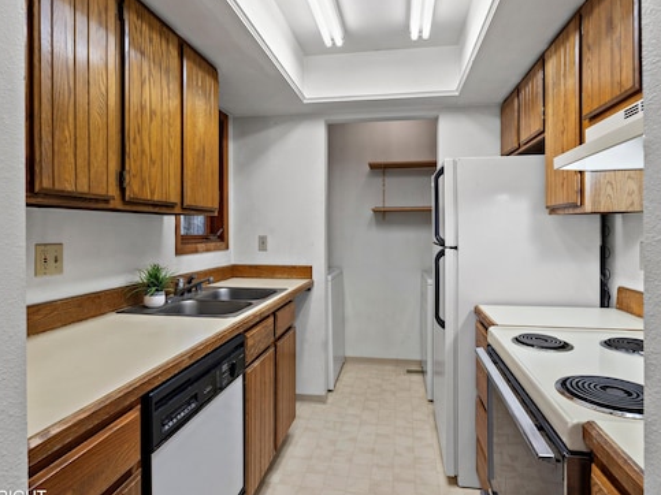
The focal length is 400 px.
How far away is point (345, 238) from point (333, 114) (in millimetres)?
1359

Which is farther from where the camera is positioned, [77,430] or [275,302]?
[275,302]

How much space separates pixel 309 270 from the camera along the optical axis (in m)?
3.14

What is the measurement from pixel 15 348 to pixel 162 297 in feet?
4.89

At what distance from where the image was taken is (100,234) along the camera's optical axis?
180 cm

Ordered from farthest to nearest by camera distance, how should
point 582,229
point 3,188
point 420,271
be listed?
point 420,271 > point 582,229 > point 3,188

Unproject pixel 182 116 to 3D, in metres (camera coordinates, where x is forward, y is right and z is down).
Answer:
(1.92, -0.71, -0.63)

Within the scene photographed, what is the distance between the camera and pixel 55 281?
155 cm

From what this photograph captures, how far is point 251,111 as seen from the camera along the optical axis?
10.0 feet

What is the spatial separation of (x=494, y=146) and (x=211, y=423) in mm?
2565

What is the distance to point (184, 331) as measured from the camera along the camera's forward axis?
4.93 ft

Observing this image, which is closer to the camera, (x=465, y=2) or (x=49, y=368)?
(x=49, y=368)

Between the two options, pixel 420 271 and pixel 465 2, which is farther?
pixel 420 271

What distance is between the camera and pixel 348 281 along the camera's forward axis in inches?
158

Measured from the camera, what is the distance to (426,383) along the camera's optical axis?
10.9ft

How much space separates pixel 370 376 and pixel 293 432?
114 centimetres

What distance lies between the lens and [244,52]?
203 centimetres

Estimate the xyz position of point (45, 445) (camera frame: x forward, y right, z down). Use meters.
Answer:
(0.76, -0.52, 0.36)

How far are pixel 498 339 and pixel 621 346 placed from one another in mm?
390

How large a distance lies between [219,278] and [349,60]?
6.03 ft

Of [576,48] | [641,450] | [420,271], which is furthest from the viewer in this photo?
[420,271]

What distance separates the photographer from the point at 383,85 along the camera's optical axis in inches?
110

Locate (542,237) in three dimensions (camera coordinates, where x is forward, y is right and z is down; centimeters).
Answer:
(205, 109, -6)
